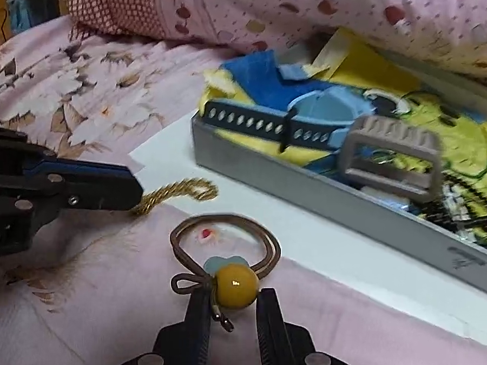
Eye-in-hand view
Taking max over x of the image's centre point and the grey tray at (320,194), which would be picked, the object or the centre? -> the object
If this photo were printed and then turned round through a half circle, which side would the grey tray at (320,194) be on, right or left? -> left
